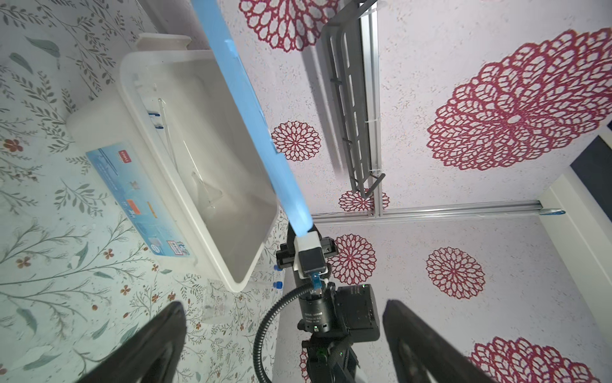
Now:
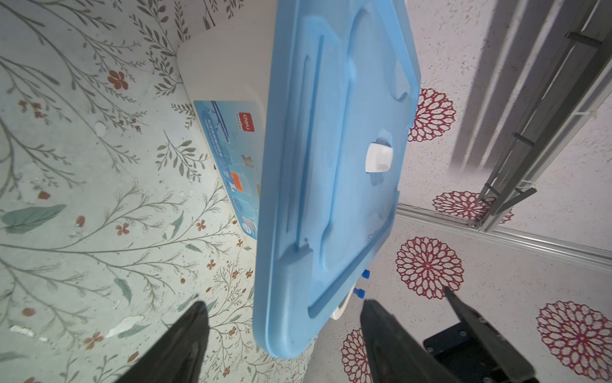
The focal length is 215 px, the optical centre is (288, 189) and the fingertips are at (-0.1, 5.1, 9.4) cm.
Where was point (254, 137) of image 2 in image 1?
[133, 165]
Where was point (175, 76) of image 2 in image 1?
[67, 137]
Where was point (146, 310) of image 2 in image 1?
[55, 339]
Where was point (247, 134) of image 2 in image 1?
[128, 165]
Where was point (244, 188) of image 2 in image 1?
[141, 209]
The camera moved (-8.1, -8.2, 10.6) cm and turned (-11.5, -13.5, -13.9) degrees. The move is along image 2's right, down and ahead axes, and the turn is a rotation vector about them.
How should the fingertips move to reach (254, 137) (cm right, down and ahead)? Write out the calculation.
Match in image 1: (133, 165)
Lens distortion: small
With the camera's turn undone = (133, 165) rotated by (11.5, 13.5, 13.9) degrees = (208, 97)
Disparity in x = 208 - 254 = -46 px
Pixels from centre = 208 - 288 = -80 px
Depth = (focal length × move right - pixels from centre × move ahead) / disparity = (215 × (-8.1) - (-80) × 10.6) / (-46) = (-1741.5 - (-848)) / (-46) = -893.5 / (-46) = 19.4 cm
Right of the camera ≈ -3.0 cm
Down from the camera ≈ -4.4 cm
From the fingertips = (right, down, depth) - fingertips = (-3.0, -4.4, 19.4) - (-0.1, 5.1, 9.4) = (-2.9, -9.5, 10.0) cm
Between the fingers? no
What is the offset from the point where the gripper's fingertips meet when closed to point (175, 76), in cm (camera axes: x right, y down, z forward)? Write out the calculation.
Match in image 1: (67, 137)
Lens distortion: small
With the camera's turn undone = (67, 137) rotated by (11.5, 13.5, 13.9) degrees = (159, 60)
Disparity in x = 159 - 175 = -16 px
Pixels from centre = 159 - 288 = -129 px
Depth = (focal length × move right - pixels from centre × move ahead) / disparity = (215 × (-8.1) - (-129) × 10.6) / (-16) = (-1741.5 - (-1367.4)) / (-16) = -374.1 / (-16) = 23.4 cm
Right of the camera ≈ -12.2 cm
Down from the camera ≈ -11.5 cm
From the fingertips = (right, down, depth) - fingertips = (-12.2, -11.5, 23.4) - (-0.1, 5.1, 9.4) = (-12.1, -16.6, 14.0) cm
Between the fingers? no
